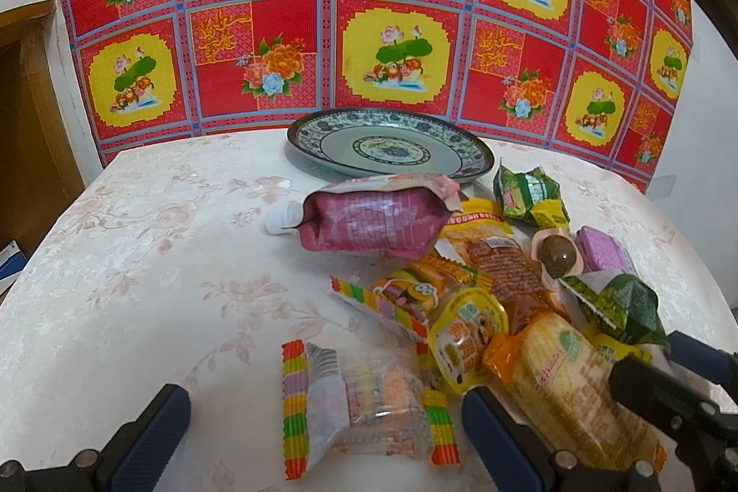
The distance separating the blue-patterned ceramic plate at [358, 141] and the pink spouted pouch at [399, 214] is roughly 0.189 m.
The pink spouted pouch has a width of 0.030 m.
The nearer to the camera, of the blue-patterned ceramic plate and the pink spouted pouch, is the pink spouted pouch.
